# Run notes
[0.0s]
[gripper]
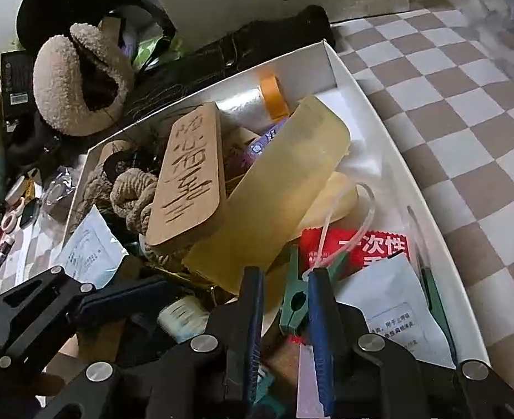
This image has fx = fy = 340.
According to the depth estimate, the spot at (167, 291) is 17.6 cm from the camera.
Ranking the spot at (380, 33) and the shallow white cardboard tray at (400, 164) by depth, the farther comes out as the spot at (380, 33).
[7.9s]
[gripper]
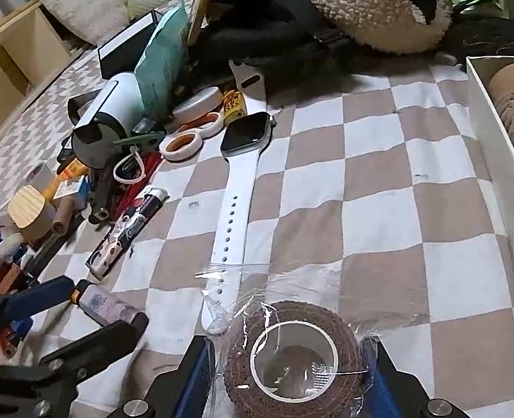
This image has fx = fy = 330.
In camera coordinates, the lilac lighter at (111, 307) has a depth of 18.0 cm.
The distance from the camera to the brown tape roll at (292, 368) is 10.1 cm.
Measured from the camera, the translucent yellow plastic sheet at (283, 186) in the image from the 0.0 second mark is 17.7 cm away.
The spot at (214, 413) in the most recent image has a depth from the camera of 12.3 cm.
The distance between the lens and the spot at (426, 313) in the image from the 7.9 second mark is 11.8 cm.
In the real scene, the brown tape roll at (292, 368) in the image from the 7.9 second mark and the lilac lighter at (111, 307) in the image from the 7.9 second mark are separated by 12.7 cm, point to point.
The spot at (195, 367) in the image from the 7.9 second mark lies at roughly 9.2 cm from the camera.
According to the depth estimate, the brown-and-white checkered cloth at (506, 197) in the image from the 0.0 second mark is 18.0 cm from the camera.
